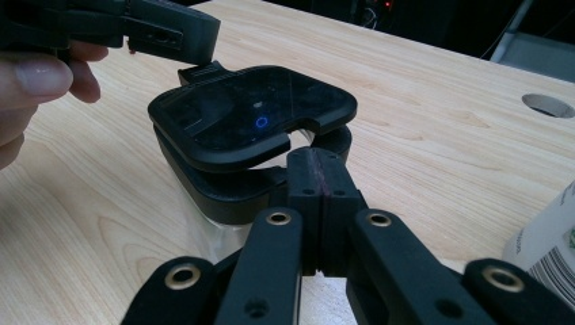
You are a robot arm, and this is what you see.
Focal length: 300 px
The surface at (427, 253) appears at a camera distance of 6.0 centimetres.
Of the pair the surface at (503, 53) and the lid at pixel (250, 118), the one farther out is the surface at (503, 53).
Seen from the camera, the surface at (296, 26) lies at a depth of 46.9 centimetres.
